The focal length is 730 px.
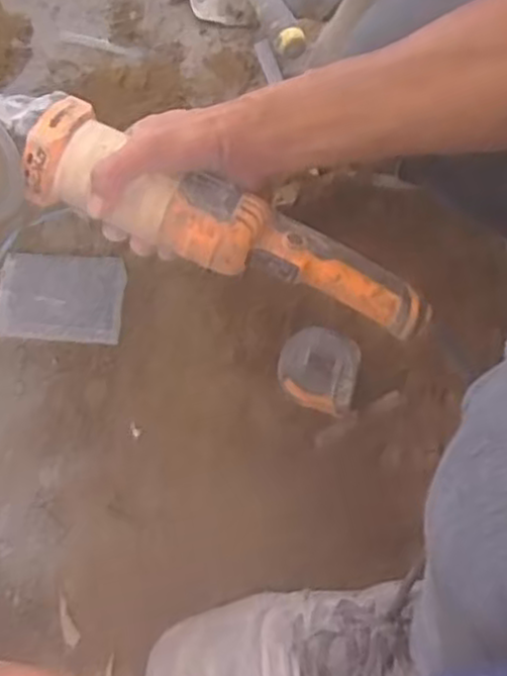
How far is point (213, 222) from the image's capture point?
50.0cm

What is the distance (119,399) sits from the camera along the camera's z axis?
2.282ft

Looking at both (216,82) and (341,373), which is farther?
(216,82)

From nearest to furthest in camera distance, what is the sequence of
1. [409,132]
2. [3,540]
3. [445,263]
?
[409,132] → [3,540] → [445,263]

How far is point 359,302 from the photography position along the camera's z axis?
522 mm

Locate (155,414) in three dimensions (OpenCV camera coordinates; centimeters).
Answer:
(-9.3, 6.9, 69.6)

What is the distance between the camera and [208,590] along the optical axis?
0.660m

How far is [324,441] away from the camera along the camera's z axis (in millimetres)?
693

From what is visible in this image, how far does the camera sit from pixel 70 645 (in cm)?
62.6

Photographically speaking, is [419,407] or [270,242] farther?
[419,407]

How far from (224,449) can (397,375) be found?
0.572 ft

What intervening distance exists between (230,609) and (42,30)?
2.086 ft

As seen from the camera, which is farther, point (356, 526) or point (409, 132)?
point (356, 526)

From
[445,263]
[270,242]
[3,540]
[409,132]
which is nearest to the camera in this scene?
[409,132]

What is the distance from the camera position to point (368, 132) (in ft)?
1.516

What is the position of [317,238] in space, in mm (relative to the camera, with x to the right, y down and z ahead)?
(45, -72, 527)

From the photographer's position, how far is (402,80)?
0.432 meters

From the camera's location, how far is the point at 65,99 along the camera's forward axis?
1.676ft

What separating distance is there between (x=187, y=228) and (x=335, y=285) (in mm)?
111

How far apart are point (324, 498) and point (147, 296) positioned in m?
0.248

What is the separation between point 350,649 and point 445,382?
9.93 inches

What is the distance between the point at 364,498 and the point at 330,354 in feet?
0.418

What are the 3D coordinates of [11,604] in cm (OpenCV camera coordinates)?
(-20.2, 21.7, 62.9)
